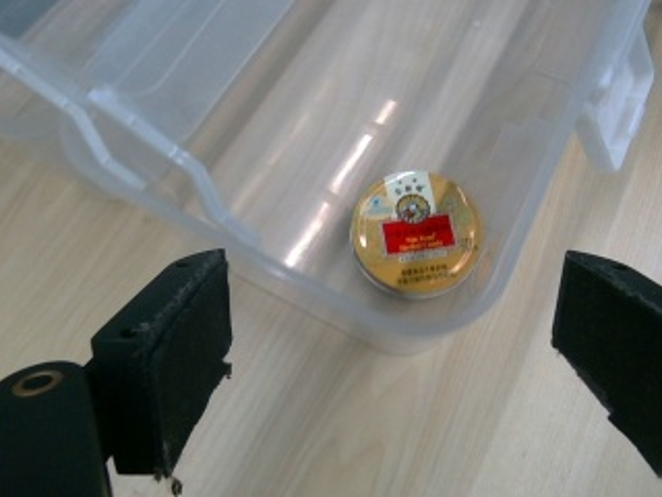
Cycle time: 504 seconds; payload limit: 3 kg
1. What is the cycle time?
The cycle time is 504 seconds.
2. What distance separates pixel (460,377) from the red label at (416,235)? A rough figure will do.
79 mm
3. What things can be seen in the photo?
Clear plastic box, round gold tin, wooden surface, black gripper fingers
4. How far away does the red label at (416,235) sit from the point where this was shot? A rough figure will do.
236 mm
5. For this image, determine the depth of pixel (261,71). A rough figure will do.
319 mm
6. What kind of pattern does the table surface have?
Light wood grain
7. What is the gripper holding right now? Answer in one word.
Nothing
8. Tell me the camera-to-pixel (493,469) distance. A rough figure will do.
218 mm
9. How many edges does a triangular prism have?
Nine edges
